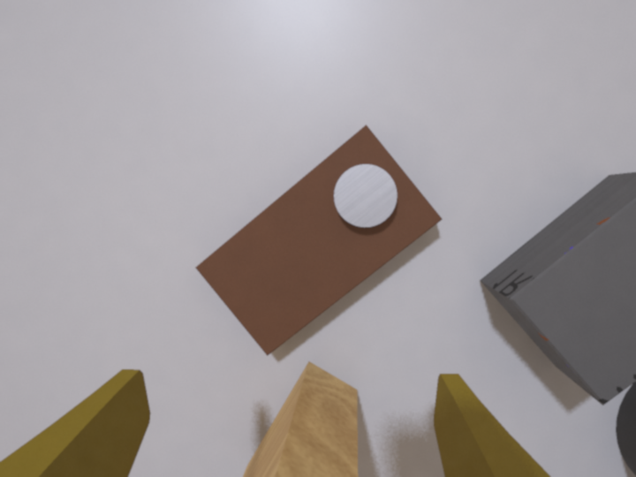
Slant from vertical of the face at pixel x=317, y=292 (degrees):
90 deg
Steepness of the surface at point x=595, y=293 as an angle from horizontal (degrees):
0 deg
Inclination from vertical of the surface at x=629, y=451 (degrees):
0 deg
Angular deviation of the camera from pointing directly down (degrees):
7 deg
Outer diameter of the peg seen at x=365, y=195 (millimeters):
24mm
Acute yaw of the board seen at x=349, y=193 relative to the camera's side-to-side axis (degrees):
39 deg
